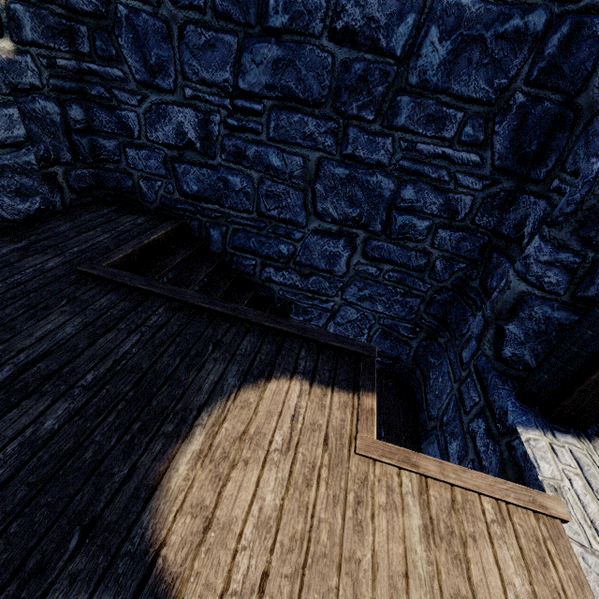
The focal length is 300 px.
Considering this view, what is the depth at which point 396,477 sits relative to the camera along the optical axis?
209 cm

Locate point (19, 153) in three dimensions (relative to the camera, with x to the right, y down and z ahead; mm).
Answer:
(-3175, -1659, 3393)

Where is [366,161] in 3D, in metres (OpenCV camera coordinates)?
(0.87, -1.79, 3.88)

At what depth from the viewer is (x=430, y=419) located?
4.38 m

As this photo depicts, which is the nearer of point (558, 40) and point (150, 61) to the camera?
point (558, 40)

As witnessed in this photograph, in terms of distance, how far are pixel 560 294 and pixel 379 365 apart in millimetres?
3320

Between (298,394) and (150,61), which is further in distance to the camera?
(150,61)

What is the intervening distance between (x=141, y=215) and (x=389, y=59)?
397cm

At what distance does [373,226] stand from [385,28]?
2153 mm

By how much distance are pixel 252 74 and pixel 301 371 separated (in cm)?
357

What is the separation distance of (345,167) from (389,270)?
64.2 inches

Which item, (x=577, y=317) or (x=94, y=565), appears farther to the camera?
(x=577, y=317)

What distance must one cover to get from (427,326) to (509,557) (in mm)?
3355

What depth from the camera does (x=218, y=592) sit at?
1458mm

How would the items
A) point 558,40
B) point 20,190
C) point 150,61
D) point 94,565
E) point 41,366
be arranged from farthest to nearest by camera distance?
point 150,61 → point 20,190 → point 558,40 → point 41,366 → point 94,565

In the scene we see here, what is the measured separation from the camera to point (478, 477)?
2.17 metres

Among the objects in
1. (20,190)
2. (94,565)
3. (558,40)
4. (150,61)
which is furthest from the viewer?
(150,61)

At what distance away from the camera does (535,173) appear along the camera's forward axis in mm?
3387

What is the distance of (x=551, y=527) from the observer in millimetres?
2014

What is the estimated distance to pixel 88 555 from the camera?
1.48 meters

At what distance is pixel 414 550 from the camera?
5.76 feet

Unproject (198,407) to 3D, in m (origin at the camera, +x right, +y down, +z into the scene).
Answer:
(-0.75, 0.81, 2.24)

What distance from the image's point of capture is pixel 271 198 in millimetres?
4395
